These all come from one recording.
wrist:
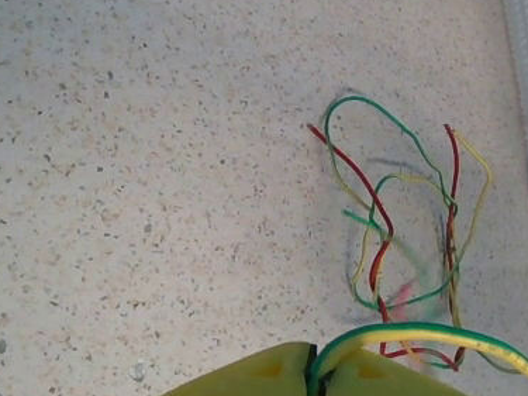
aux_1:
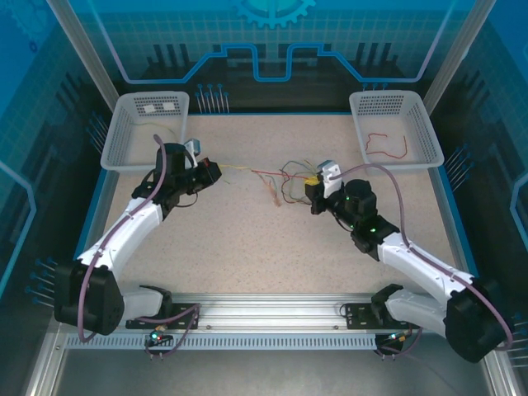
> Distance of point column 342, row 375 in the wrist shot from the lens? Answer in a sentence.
From where the picture was taken, point column 342, row 375 in the wrist shot is about 79 mm away.
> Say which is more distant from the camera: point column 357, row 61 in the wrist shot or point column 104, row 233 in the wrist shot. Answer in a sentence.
Given point column 357, row 61 in the wrist shot and point column 104, row 233 in the wrist shot, the farther one from the lens is point column 357, row 61 in the wrist shot.
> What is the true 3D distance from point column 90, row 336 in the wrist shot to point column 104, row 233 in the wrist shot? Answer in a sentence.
The 3D distance between point column 90, row 336 in the wrist shot and point column 104, row 233 in the wrist shot comes to 49 mm.
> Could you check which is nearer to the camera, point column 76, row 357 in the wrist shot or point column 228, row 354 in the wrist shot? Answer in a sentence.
When point column 76, row 357 in the wrist shot and point column 228, row 354 in the wrist shot are compared by distance to the camera, the closer is point column 76, row 357 in the wrist shot.
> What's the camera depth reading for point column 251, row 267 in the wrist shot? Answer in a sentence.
Along the camera's viewing axis, point column 251, row 267 in the wrist shot is 328 mm out.
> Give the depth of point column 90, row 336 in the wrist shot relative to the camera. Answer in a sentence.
Point column 90, row 336 in the wrist shot sits 268 mm from the camera.
